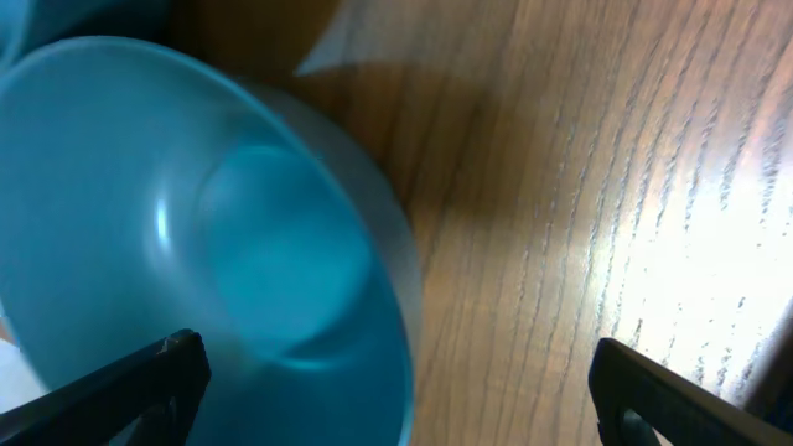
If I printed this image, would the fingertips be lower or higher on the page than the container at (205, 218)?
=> Lower
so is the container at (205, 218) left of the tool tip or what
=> Yes
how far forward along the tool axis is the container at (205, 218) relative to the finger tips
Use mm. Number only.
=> 97
